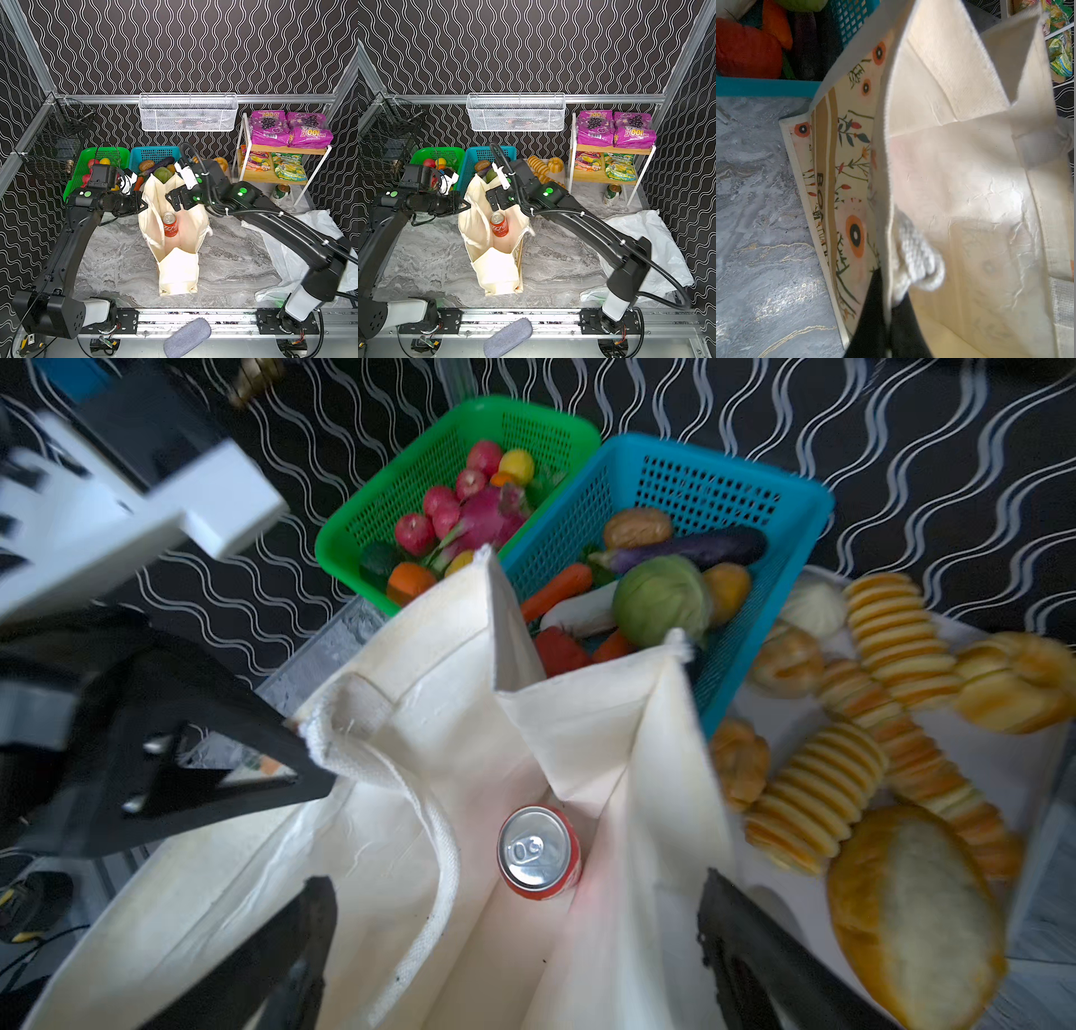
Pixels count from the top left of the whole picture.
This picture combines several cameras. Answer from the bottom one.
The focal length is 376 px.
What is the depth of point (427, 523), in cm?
55.4
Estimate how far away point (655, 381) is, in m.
0.44
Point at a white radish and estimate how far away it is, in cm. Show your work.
Position in the image: (576, 610)
Edge pixels: (576, 597), (590, 636)
Span in the image = √((590 − 576)² + (636 − 597)²) = 41 px
Real span ≈ 4.7 cm
Distance = focal length × real span ÷ span in the image = 376 × 4.7 ÷ 41 = 43.1 cm
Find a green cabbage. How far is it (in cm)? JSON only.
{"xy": [660, 599], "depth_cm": 35.9}
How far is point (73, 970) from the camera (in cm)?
14.5
